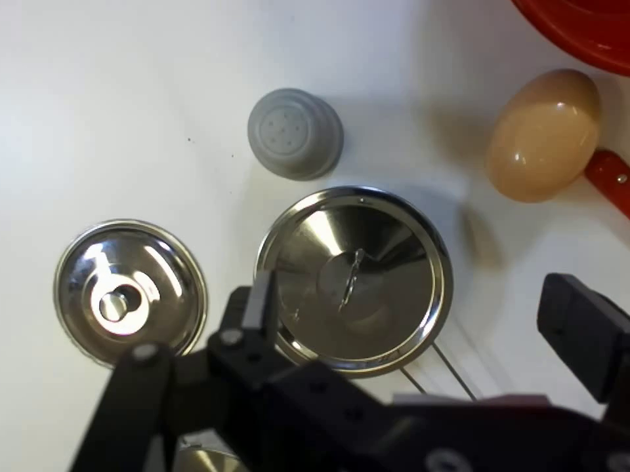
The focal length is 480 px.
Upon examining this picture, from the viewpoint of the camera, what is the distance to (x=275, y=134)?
0.622 feet

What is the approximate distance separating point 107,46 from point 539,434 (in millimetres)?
270

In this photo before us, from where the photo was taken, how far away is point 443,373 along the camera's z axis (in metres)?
0.274

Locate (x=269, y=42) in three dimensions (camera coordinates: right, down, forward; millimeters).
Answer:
(-24, -101, 251)

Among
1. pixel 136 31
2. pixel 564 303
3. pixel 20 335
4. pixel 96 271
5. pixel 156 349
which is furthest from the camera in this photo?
pixel 20 335

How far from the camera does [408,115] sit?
0.250 metres

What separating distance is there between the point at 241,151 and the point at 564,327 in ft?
0.594

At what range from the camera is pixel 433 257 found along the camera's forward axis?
0.240 m

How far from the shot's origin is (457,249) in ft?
0.853

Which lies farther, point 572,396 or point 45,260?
point 45,260

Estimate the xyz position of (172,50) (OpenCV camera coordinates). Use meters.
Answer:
(-0.076, -0.099, 0.258)

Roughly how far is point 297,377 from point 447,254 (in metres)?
0.162

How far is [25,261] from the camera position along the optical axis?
291 mm

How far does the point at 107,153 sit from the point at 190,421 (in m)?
0.203

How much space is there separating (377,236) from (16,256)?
217 mm

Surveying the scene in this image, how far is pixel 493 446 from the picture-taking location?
0.086m

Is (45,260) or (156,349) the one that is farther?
(45,260)

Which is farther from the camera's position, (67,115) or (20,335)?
(20,335)

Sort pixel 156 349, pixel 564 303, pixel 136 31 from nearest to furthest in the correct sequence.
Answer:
pixel 156 349
pixel 564 303
pixel 136 31

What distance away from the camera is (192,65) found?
0.258 metres

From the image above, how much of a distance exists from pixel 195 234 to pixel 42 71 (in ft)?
0.400

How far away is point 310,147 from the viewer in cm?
19.0

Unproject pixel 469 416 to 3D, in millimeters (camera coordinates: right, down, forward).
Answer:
(30, 35, 94)
